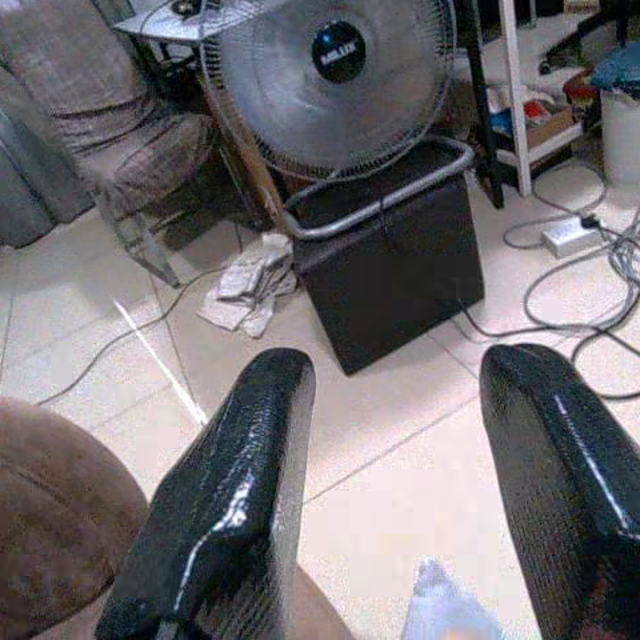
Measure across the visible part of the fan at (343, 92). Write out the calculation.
Physical span: about 42.9 cm
Endpoints: (208, 92), (446, 92)
Span in pixels = 446 - 208 = 238 px
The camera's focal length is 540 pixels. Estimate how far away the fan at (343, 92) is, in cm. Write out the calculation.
Depth = focal length * physical span / span in pixels = 540 * 42.9 / 238 = 97.3 cm
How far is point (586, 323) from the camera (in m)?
1.076
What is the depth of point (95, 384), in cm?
141.6
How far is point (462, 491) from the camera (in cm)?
89.8
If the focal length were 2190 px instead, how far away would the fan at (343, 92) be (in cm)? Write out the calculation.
Depth = focal length * physical span / span in pixels = 2190 * 42.9 / 238 = 394.8 cm
